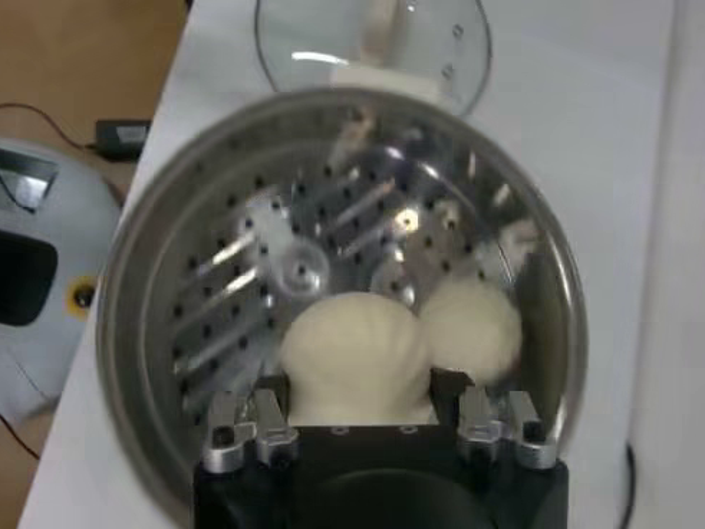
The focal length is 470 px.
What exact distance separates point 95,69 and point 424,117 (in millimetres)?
1261

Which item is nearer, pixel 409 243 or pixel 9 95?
pixel 409 243

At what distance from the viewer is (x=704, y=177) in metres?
0.592

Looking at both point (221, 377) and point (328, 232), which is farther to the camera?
point (328, 232)

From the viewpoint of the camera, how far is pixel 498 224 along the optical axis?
1.127ft

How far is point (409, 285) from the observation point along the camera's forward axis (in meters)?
0.355

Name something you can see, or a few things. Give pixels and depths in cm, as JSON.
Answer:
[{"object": "baozi", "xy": [356, 362], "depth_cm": 22.2}, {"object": "perforated tray", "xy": [253, 273], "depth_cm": 34.7}]

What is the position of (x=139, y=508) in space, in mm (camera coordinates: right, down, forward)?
(-202, 231, 437)

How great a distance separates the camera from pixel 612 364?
536mm

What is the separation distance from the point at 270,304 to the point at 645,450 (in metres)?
0.454

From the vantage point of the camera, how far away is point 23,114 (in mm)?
1194

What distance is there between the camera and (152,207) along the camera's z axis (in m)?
0.280

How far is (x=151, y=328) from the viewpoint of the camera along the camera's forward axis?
1.041ft

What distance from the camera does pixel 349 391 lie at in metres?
0.218

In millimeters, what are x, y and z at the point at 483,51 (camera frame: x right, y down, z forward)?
(156, -254, 570)

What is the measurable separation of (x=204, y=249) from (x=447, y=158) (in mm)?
187

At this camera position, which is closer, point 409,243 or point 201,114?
point 409,243

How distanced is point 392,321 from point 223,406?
3.68 inches
